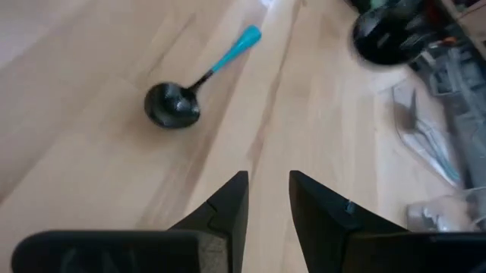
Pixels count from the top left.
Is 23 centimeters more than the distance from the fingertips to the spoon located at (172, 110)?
yes
